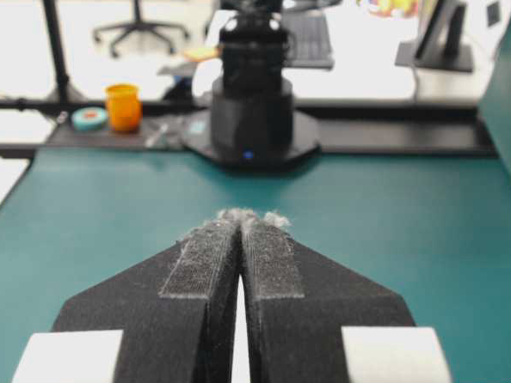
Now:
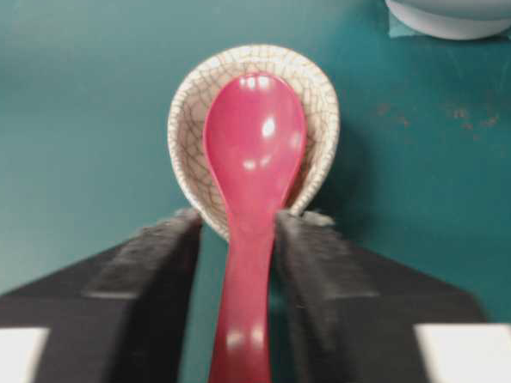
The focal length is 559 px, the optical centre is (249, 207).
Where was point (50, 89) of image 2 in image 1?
out of view
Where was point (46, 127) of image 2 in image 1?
out of view
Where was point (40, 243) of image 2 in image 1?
out of view
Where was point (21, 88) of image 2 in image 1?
out of view
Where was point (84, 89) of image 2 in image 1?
out of view
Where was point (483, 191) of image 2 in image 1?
out of view
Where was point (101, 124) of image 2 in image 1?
out of view
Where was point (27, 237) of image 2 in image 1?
out of view
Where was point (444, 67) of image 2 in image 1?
out of view
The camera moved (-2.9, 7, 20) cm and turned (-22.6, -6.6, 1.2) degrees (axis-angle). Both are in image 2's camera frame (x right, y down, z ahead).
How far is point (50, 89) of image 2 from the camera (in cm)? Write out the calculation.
Same point in image 1: out of view, so can't triangulate
Depth ≈ 26.3 cm
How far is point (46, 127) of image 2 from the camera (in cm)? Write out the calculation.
Same point in image 1: out of view, so can't triangulate
Depth ≈ 24.9 cm
